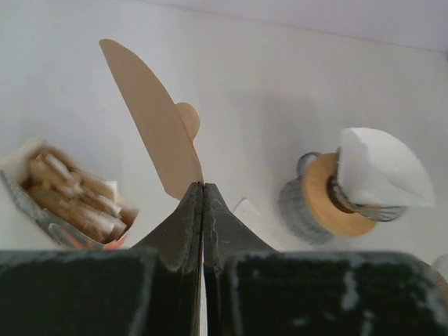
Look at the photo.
<question>open gripper how much for the white paper coffee filter at [384, 179]? Report lengths in meters. Roughly is fine.</question>
<answer>0.11 m or so.</answer>
